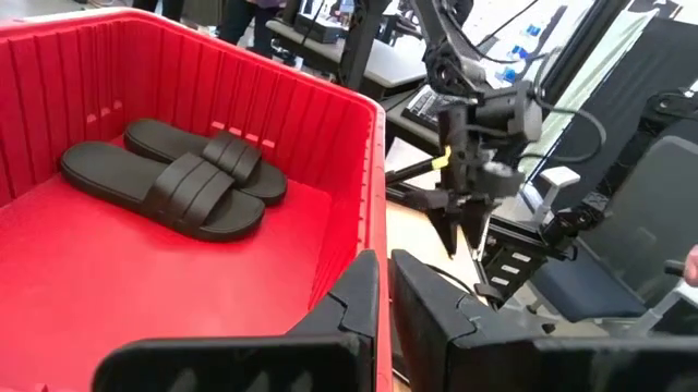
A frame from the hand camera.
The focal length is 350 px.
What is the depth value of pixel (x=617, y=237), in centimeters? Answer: The depth is 170.4 centimeters.
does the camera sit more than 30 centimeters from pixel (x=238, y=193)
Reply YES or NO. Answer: YES
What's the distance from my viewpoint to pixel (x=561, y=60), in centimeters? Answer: Somewhere near 61.6 centimeters.
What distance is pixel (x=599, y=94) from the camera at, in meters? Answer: Close to 3.141 meters.
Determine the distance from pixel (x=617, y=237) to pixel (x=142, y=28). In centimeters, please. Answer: Best guess: 204.7 centimeters.
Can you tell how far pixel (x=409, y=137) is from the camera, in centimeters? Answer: Somewhere near 103.1 centimeters.
